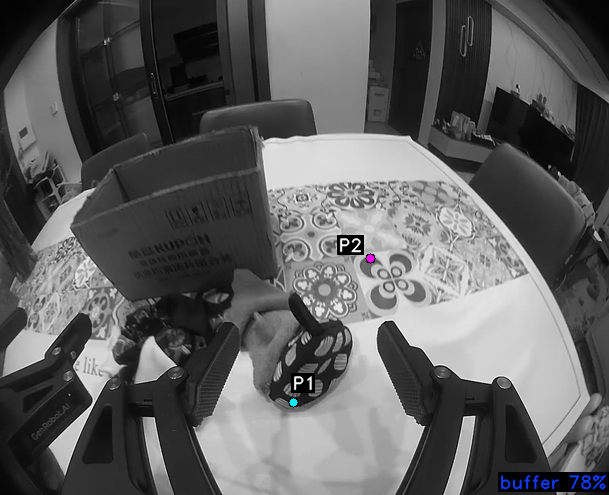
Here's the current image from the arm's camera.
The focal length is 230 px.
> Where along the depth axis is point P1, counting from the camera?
182 mm
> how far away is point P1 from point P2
213 mm
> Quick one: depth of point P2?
319 mm
